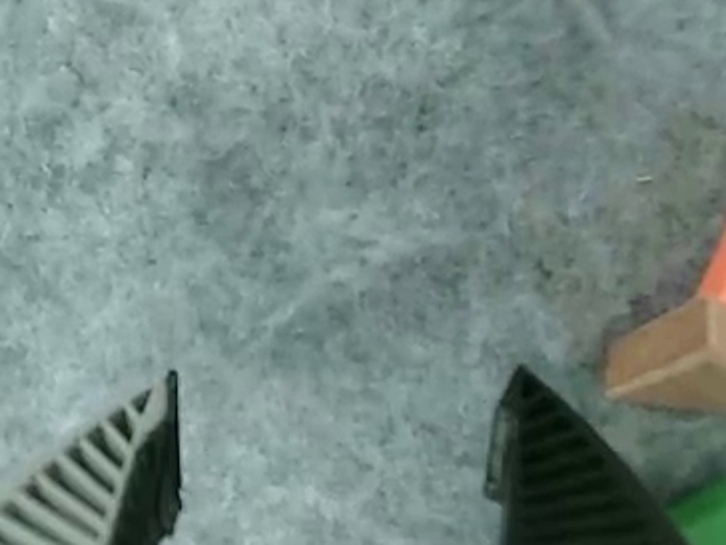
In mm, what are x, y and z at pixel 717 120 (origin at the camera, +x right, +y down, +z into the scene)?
(54, -23, 147)

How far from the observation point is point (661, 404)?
5.57 inches

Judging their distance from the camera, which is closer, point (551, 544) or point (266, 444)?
point (551, 544)

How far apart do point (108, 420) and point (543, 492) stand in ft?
0.170

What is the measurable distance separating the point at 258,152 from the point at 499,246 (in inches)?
1.58

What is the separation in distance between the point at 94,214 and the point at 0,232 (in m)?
0.015

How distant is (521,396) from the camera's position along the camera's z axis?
121mm

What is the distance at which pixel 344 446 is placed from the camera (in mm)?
143

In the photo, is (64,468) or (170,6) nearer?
(64,468)

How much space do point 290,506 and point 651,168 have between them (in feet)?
0.252

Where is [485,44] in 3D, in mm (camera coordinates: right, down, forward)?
(19, -35, 142)

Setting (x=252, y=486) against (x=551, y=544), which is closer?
(x=551, y=544)

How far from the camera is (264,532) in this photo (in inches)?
5.65

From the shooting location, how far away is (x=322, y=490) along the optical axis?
0.472 feet

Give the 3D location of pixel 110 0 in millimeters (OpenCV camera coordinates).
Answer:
(-39, -42, 135)

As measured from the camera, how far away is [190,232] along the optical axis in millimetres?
138

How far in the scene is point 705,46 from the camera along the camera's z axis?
0.146 meters

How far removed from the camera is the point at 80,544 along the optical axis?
0.092m

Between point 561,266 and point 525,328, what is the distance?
0.036ft

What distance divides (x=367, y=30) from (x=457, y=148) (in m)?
0.023

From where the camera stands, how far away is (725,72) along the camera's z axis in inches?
5.77
